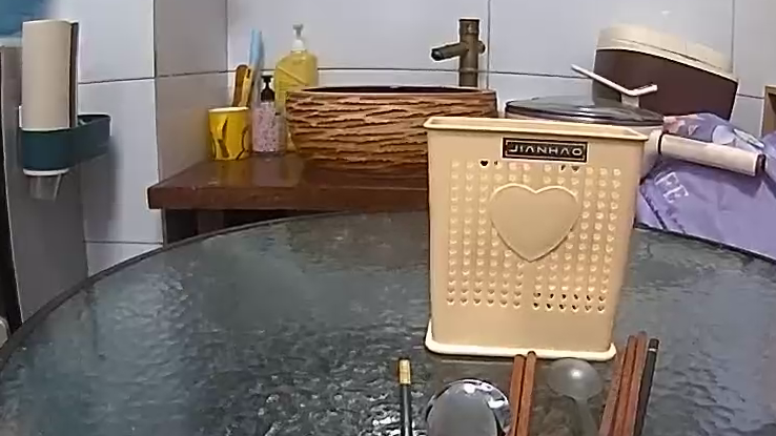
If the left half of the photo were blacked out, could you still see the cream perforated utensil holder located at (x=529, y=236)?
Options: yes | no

yes

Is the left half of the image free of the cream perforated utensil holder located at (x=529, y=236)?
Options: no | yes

yes

